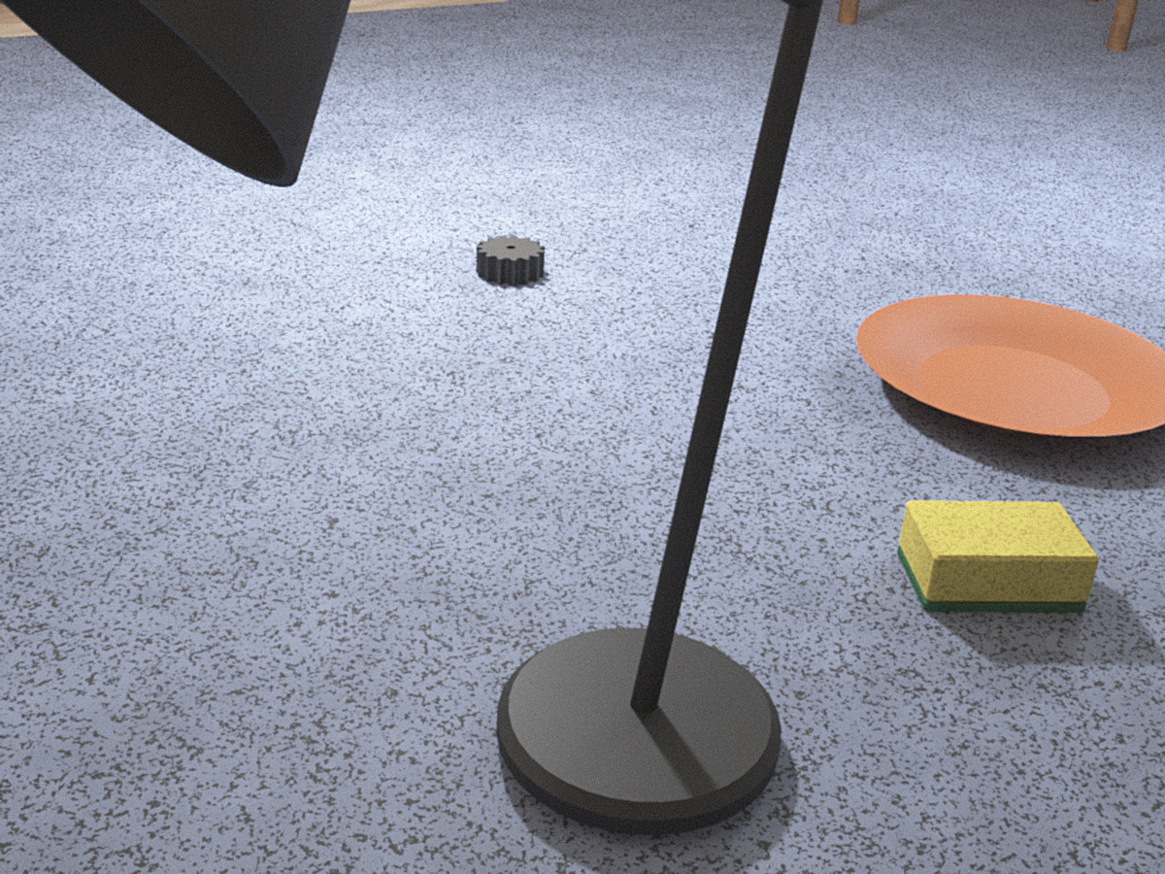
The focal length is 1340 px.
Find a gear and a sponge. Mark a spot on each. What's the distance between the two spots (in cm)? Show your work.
Gear: pixel (510, 260), depth ≈ 103.2 cm
Sponge: pixel (996, 556), depth ≈ 67.5 cm
Gap across the image ≈ 32.8 cm
Depth gap = 103.2 - 67.5 = 35.7 cm
Straight-line distance = √(gap across the image² + depth gap²) = √(32.8² + 35.7²) = 48.5 cm
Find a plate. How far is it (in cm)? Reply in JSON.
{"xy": [1017, 364], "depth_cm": 94.9}
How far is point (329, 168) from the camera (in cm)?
126.9
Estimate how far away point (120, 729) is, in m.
0.58
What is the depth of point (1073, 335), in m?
0.97
